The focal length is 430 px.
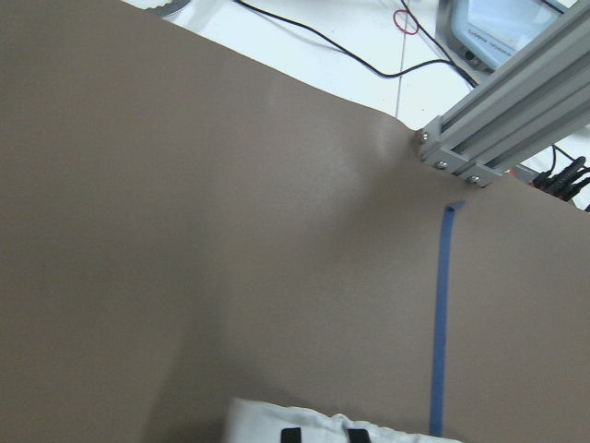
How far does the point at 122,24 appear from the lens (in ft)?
0.967

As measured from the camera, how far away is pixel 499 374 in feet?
1.020

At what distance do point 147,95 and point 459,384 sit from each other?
28.7cm

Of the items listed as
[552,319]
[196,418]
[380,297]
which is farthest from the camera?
[552,319]

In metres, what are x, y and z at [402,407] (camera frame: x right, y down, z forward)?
(0.068, 0.116, 0.272)

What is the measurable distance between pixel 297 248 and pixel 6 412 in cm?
17.5

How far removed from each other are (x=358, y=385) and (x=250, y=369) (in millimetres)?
70

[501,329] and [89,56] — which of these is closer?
[89,56]

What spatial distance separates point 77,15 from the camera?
0.932 feet

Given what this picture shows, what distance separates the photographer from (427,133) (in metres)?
0.344

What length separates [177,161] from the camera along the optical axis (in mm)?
274

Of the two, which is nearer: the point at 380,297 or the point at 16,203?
the point at 16,203

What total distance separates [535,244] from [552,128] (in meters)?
0.120

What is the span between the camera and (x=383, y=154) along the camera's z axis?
1.127ft

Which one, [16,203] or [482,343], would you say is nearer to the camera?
[16,203]

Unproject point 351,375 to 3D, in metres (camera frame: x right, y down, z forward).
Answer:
(0.035, 0.094, 0.267)

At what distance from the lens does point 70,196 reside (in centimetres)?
24.1

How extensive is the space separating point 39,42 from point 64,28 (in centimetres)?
2.0

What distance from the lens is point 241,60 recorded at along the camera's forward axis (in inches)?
12.74

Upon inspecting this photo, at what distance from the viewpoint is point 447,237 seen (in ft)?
1.113

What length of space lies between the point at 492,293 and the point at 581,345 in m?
0.097

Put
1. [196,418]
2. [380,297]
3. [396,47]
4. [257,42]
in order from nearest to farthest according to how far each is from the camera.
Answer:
1. [196,418]
2. [380,297]
3. [257,42]
4. [396,47]

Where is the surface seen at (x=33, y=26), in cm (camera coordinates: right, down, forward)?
(-16.5, -12.5, 26.9)
